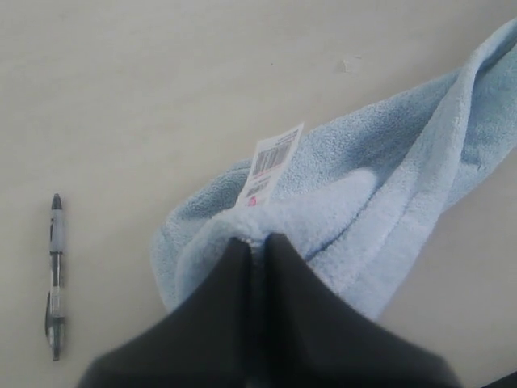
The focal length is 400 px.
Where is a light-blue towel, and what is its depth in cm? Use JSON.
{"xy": [428, 141], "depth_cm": 31.9}
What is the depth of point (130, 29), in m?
0.454
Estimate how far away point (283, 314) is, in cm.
7.7
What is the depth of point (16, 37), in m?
0.465
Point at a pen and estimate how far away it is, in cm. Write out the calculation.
Pixel: (54, 315)
Edge pixels: (54, 195), (54, 360)
Apparent size = 360 − 195 = 165 px
Actual size ≈ 14.4 cm
Distance from the camera = focal length × actual size / apparent size = 400 × 14.4 / 165 = 34.9 cm
